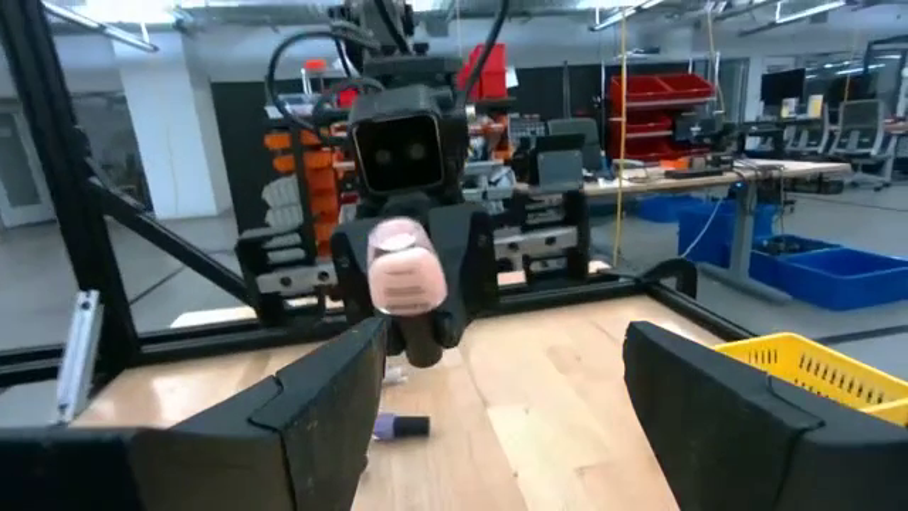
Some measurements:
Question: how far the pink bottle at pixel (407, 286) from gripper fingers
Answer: Approx. 49 mm

